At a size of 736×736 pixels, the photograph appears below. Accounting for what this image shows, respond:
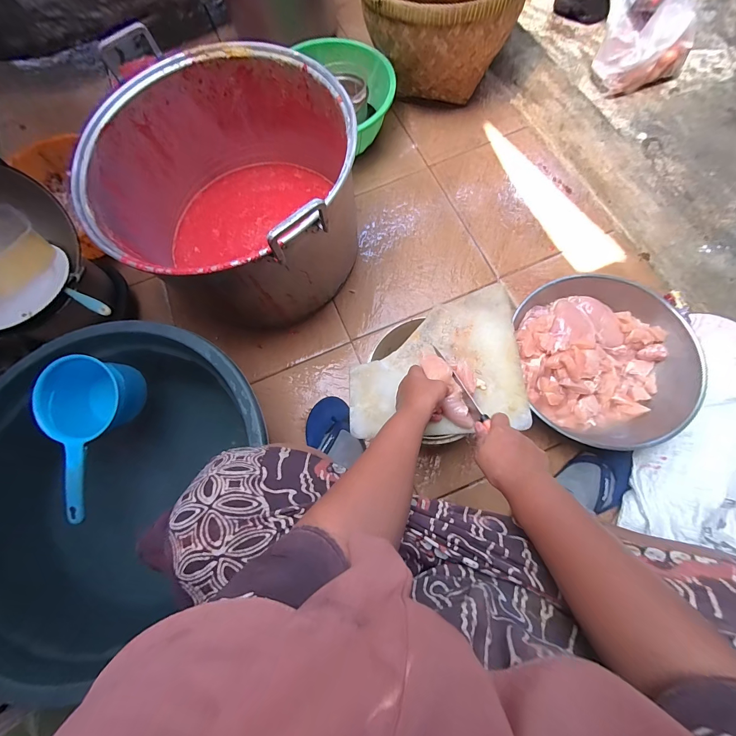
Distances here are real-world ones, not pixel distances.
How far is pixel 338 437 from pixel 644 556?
499 mm

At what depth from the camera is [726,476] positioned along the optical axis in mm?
588

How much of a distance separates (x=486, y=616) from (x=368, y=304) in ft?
2.231

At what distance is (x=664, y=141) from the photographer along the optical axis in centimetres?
96.2

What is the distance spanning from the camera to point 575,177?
2.920 feet

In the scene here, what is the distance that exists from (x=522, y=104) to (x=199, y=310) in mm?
1078

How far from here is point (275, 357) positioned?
32.46 inches

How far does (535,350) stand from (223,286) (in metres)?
0.716

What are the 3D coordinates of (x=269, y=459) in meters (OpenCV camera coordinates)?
(-0.099, 0.093, 0.337)

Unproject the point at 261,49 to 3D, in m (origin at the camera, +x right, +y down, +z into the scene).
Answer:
(-0.211, -0.629, 0.657)

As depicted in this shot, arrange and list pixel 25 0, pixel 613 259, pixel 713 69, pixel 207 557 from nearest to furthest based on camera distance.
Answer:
pixel 207 557
pixel 613 259
pixel 25 0
pixel 713 69

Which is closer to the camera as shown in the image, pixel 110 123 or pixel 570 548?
pixel 570 548

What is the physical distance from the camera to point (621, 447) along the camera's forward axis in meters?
0.616

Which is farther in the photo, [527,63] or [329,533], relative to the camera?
[527,63]

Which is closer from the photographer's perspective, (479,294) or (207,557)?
(207,557)

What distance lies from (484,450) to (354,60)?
1080mm

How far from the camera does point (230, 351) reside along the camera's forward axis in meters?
0.844

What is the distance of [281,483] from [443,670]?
211 millimetres

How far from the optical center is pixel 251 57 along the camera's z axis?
2.217 feet

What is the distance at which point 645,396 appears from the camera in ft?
2.208

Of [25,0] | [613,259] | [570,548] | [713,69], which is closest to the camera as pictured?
[570,548]

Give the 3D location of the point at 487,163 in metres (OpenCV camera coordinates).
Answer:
(0.333, -0.569, 0.926)

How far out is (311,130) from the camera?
778 millimetres
